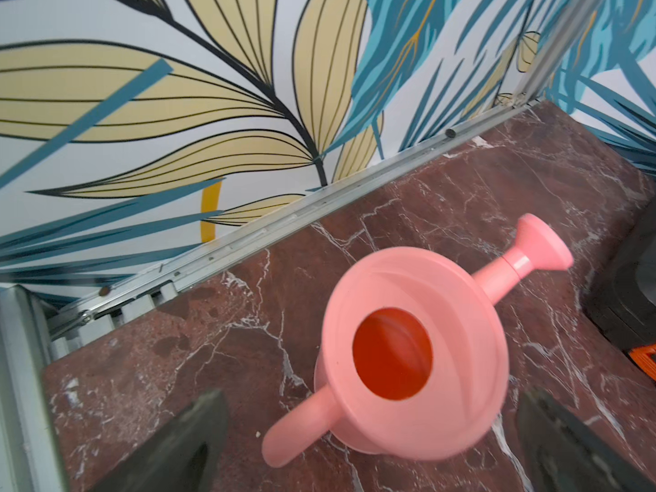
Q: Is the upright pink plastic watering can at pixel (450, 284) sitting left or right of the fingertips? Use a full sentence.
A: Compared with the jaws, the upright pink plastic watering can at pixel (450, 284) is off to the right.
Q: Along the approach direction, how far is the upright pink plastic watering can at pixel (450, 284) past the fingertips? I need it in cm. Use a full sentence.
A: Along the tool axis, the upright pink plastic watering can at pixel (450, 284) sits beyond the tool tip by 7.4 cm.
